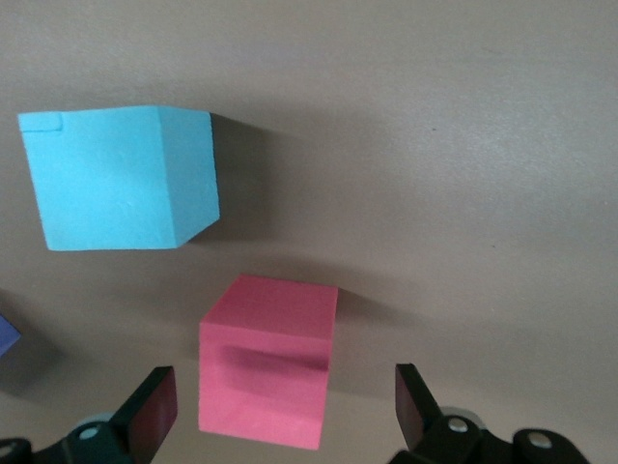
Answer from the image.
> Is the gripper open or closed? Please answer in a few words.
The gripper is open
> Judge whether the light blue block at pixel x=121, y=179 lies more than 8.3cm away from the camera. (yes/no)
yes
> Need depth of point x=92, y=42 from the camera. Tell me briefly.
About 19.7cm from the camera.
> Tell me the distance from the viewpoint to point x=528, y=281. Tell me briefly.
20.4cm from the camera.
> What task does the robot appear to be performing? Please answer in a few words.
Picking up a pink block
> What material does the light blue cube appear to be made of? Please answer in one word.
Paper
